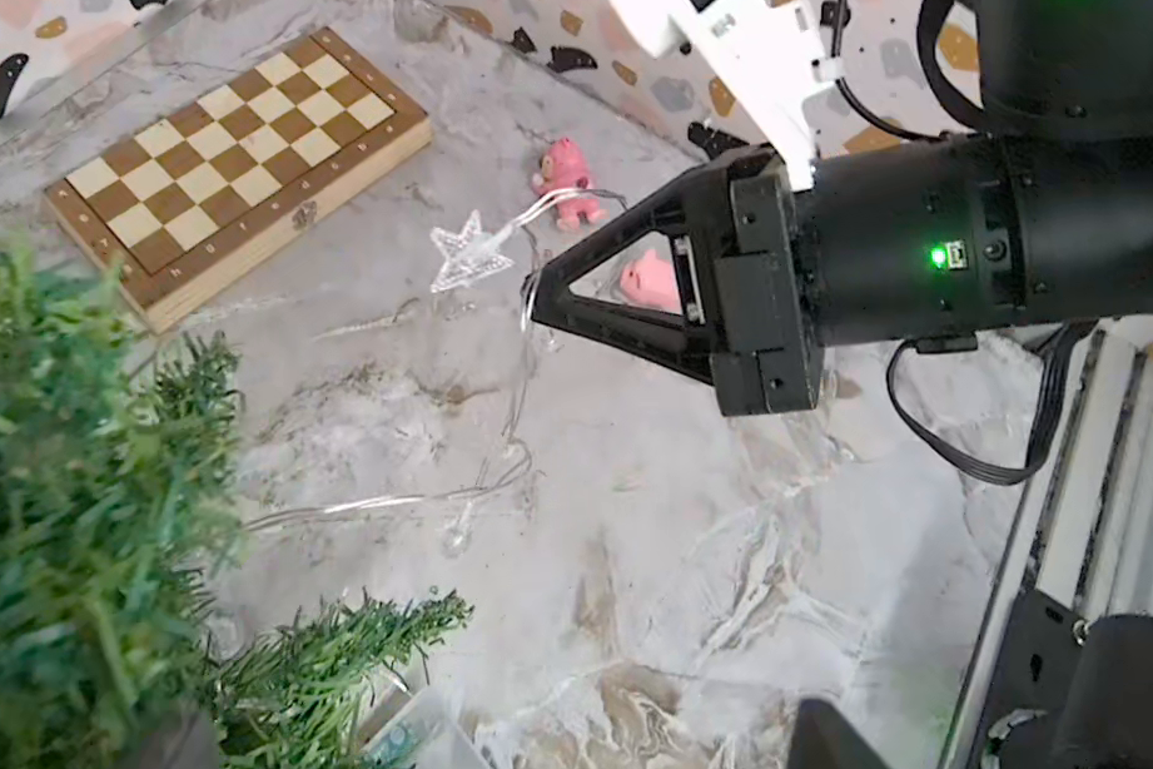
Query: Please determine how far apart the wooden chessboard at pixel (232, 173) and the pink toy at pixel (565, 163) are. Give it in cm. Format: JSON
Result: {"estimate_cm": 23.4}
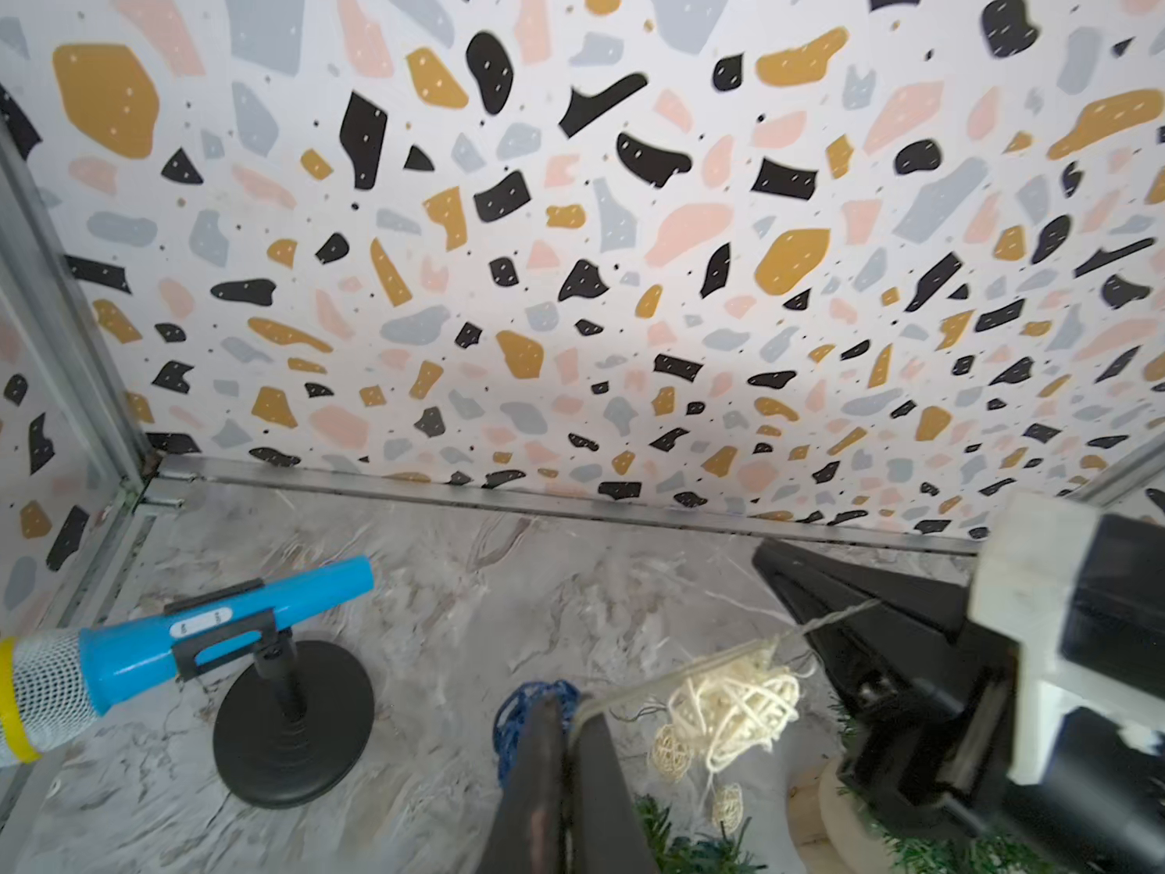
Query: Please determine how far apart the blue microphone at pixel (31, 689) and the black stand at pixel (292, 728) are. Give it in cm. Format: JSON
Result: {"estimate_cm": 21.4}
